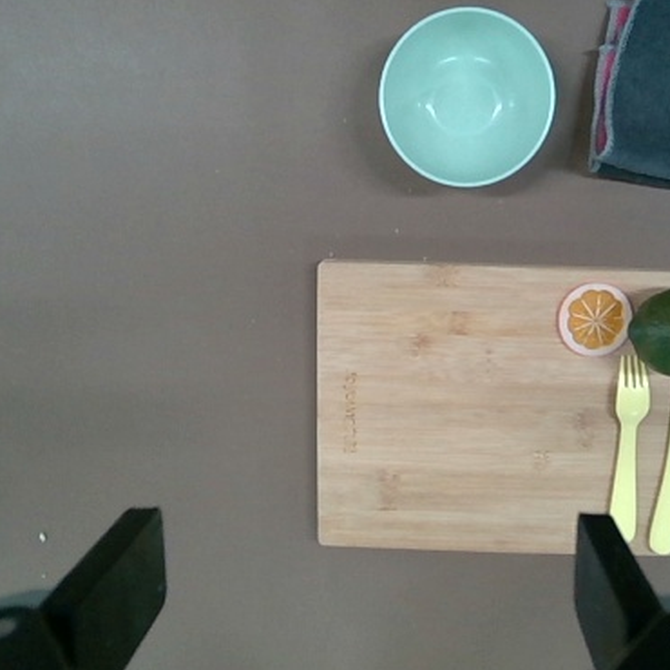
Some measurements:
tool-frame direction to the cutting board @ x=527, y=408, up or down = down
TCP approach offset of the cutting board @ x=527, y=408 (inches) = 15
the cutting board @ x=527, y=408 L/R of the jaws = right
